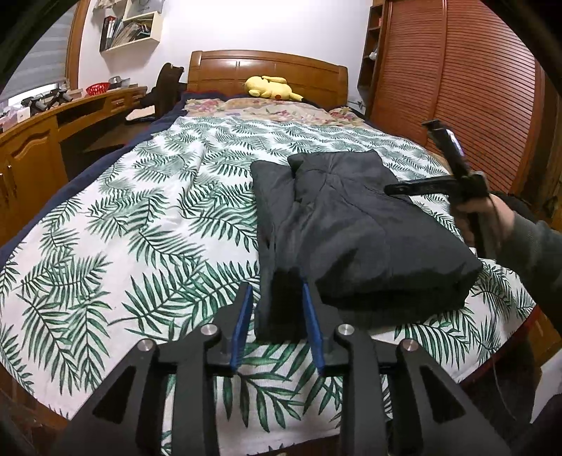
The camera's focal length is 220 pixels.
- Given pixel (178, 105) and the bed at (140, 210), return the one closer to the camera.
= bed at (140, 210)
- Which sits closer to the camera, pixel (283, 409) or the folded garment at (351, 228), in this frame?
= pixel (283, 409)
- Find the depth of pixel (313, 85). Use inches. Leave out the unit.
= 63.2
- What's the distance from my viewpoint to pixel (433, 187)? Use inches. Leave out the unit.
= 9.1
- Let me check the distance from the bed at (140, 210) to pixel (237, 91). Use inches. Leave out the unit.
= 66.3
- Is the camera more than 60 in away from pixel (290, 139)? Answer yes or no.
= No.
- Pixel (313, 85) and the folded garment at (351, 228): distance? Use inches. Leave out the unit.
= 77.6
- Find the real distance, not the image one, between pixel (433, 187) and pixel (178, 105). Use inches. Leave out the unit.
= 60.7
